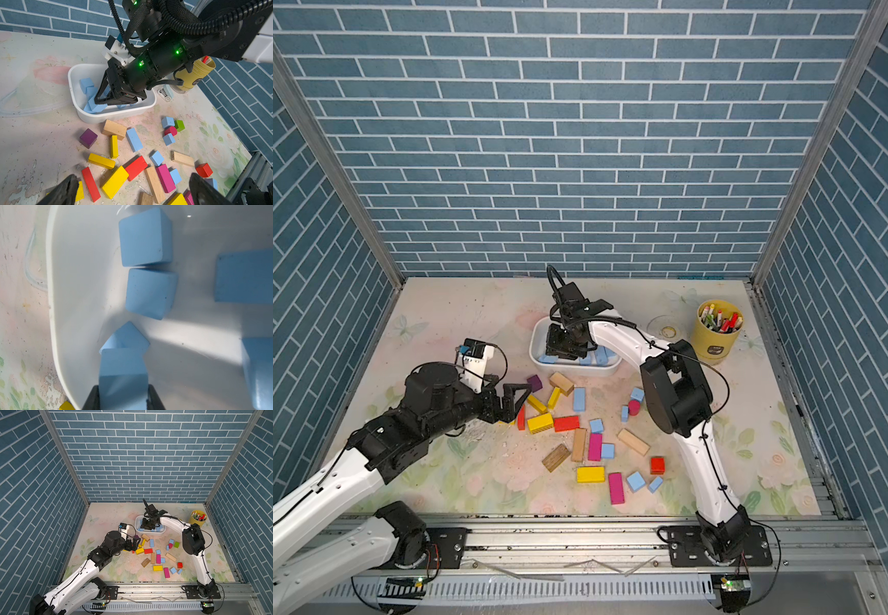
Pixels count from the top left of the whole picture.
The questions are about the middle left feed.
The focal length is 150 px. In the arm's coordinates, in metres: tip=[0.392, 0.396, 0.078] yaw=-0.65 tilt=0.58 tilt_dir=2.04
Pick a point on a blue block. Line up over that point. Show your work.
Blue block: pixel (122, 375)
Spot straight below the gripper: (121, 390)
Offset right in the picture ~ 0.006 m
Offset up in the picture ~ 0.018 m
Picture right, in the arm's axes = (cos(yaw), sin(yaw)) = (cos(-0.65), sin(-0.65)) = (0.796, -0.605)
Picture up, in the arm's axes = (-sin(yaw), cos(yaw)) = (0.605, 0.796)
Move = offset right * picture right + offset up * picture up = 0.006 * (0.796, -0.605) + 0.018 * (0.605, 0.796) = (0.016, 0.011) m
Goal = tip + move = (0.392, 0.396) + (0.016, 0.011) = (0.408, 0.407) m
Distance to move = sqrt(0.016**2 + 0.011**2) = 0.019 m
Lined up to begin with (within 0.02 m)? 0.019 < 0.02, so yes
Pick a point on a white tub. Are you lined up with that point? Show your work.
White tub: pixel (54, 285)
Spot straight below the gripper: (121, 390)
Offset right in the picture ~ -0.046 m
Offset up in the picture ~ 0.062 m
Picture right, in the arm's axes = (cos(yaw), sin(yaw)) = (cos(-0.65), sin(-0.65)) = (0.796, -0.605)
Picture up, in the arm's axes = (-sin(yaw), cos(yaw)) = (0.605, 0.796)
Move = offset right * picture right + offset up * picture up = -0.046 * (0.796, -0.605) + 0.062 * (0.605, 0.796) = (0.001, 0.077) m
Goal = tip + move = (0.392, 0.396) + (0.001, 0.077) = (0.393, 0.473) m
Distance to move = sqrt(0.001**2 + 0.077**2) = 0.077 m
Lined up (within 0.02 m)? 0.077 >= 0.02, so no
